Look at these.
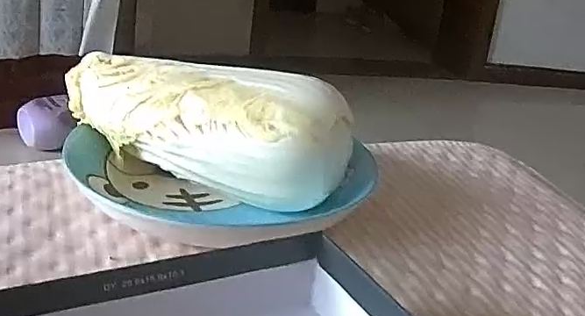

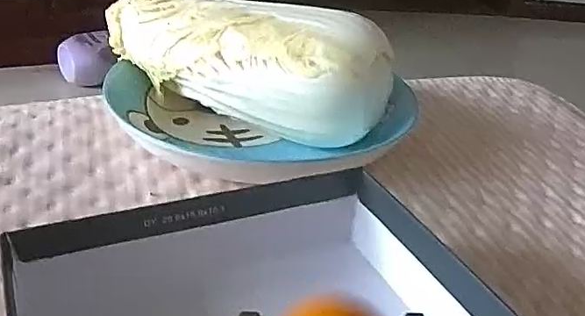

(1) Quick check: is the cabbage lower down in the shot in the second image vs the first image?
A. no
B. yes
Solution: A.
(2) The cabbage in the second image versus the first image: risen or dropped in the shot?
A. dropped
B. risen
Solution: B.
